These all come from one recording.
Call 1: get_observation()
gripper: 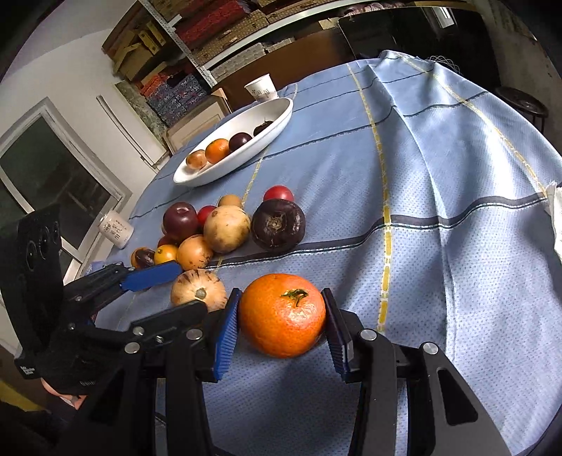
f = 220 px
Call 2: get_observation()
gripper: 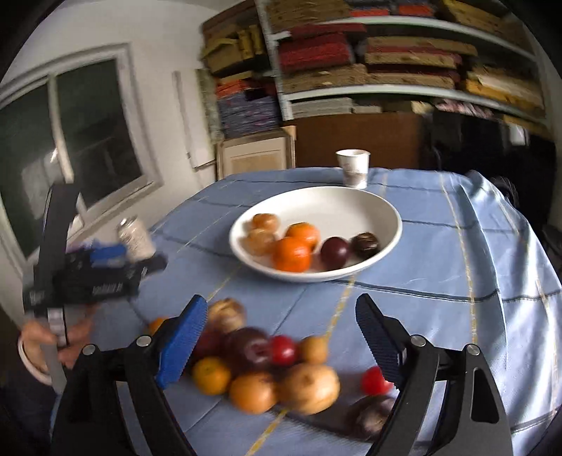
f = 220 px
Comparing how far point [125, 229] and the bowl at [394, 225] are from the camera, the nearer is the bowl at [394, 225].
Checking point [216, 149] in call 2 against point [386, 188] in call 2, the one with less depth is point [386, 188] in call 2.
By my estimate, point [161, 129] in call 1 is 1459 mm from the camera.
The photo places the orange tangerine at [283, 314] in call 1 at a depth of 91 mm.
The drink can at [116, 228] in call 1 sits 392 mm from the camera.
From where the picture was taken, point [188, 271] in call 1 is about 165 mm away.
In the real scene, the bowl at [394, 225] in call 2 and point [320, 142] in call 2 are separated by 1134 mm, point to point.
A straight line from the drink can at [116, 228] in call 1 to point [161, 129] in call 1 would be 1545 mm long.
